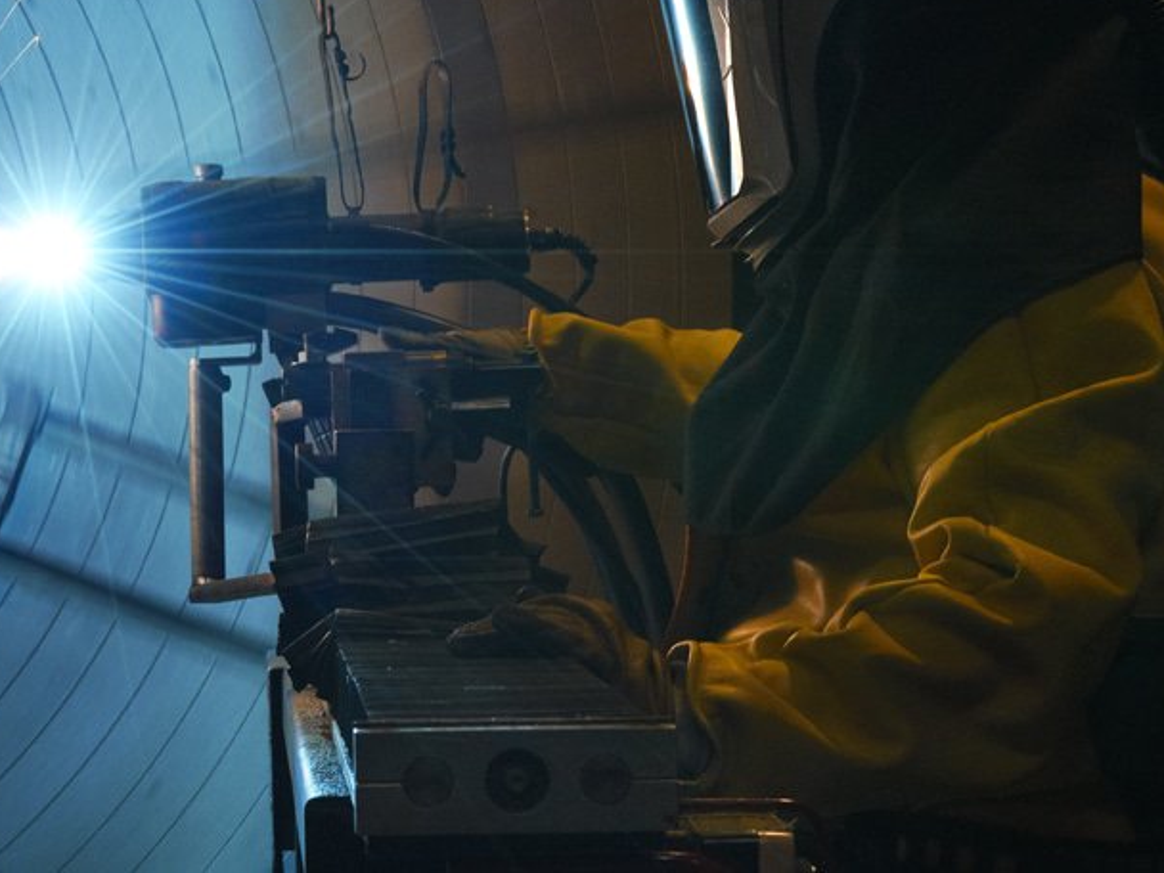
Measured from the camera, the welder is 1.5 metres away.
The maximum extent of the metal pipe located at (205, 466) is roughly 0.2 metres.
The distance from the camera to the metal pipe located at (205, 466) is 2.0 metres.
